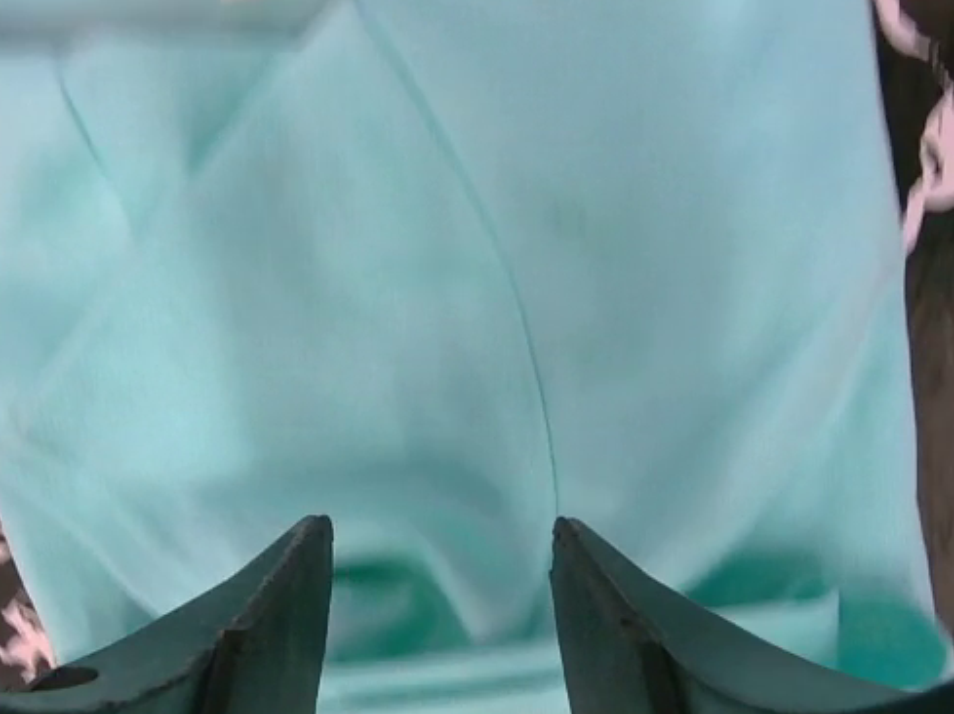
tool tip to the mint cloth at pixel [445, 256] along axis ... 6.3 cm
